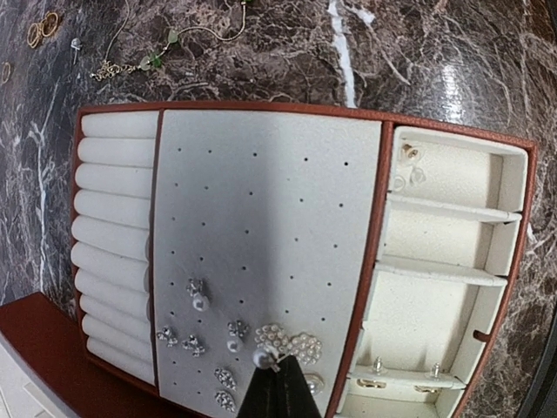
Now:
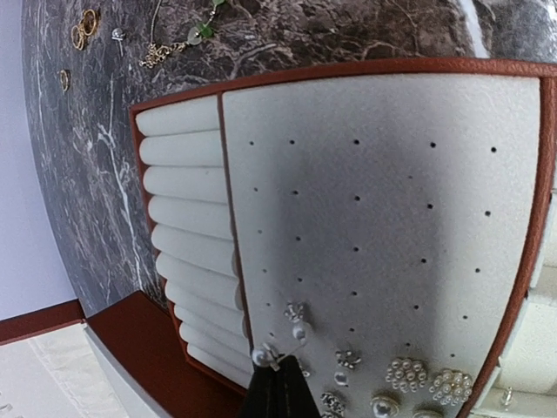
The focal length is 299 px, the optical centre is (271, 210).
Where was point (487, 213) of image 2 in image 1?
[341, 205]
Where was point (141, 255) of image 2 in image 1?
[48, 254]
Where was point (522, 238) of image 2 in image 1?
[367, 222]
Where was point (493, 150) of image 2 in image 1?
[346, 164]
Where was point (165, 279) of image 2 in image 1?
[77, 268]
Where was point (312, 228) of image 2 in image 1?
[215, 215]
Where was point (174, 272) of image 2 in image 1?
[88, 260]
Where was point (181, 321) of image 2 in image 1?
[85, 313]
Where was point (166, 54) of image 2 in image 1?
[116, 72]
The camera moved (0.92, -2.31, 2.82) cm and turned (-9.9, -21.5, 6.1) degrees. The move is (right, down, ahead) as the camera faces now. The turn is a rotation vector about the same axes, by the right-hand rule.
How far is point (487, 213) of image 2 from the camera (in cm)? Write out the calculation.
Same point in image 1: (341, 205)
Lens distortion: too large to triangulate
Depth by eye ≈ 5.5 cm
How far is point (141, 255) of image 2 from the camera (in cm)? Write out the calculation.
Same point in image 1: (48, 254)
Lens distortion: too large to triangulate
Depth by eye ≈ 21.2 cm
